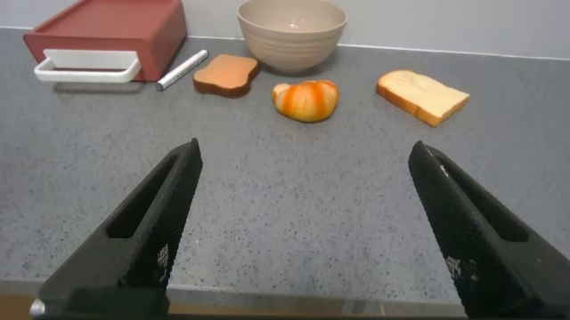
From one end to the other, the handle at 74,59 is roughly 15.6 cm.
